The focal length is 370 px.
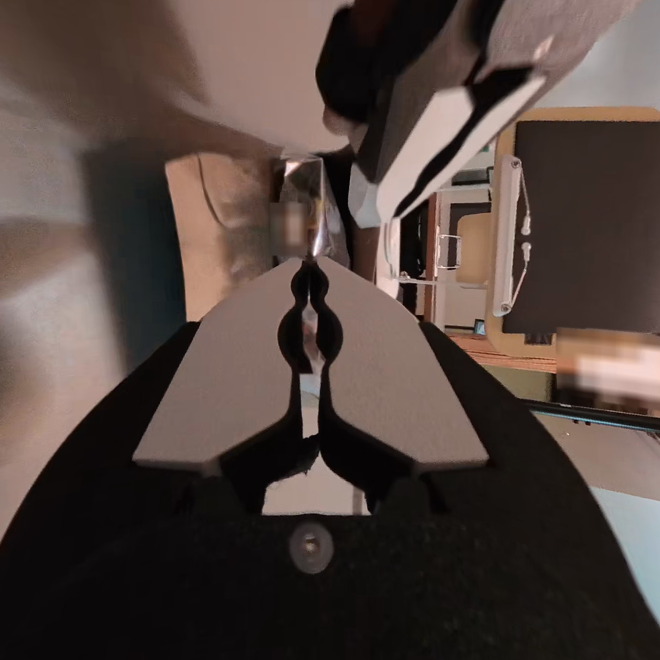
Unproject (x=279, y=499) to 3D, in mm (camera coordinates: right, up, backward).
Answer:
(-41, -128, -305)

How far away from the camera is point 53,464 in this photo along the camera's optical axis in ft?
0.210

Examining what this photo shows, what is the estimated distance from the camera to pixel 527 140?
0.476 meters

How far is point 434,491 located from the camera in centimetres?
6.5

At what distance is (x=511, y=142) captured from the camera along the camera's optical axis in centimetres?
47.9

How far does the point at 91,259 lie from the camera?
0.427 feet

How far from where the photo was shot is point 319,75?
119 millimetres

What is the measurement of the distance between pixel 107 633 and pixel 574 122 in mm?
632

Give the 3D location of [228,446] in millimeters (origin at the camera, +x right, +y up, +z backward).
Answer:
(-18, -20, -68)

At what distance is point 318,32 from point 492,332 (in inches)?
17.05

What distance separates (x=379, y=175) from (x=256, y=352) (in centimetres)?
8.3

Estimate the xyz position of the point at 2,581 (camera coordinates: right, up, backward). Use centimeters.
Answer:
(-4.4, -3.3, -5.2)

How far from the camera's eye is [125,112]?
0.435 ft

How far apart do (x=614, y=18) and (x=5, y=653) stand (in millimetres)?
186

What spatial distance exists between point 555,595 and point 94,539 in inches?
2.43

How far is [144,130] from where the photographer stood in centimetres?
14.2

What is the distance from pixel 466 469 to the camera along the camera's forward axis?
0.222 ft
